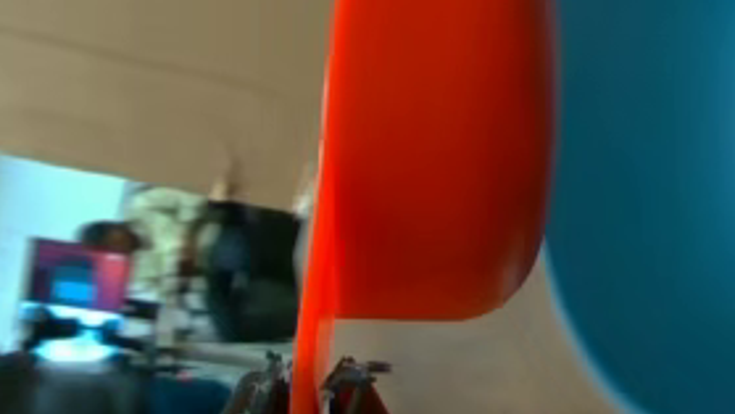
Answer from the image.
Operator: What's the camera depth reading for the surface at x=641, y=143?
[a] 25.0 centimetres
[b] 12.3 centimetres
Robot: a
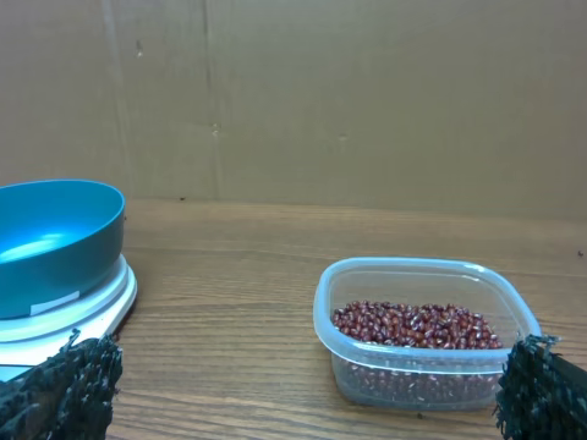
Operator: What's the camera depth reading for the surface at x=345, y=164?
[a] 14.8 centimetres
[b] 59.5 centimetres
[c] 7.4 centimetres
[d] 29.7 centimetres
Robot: b
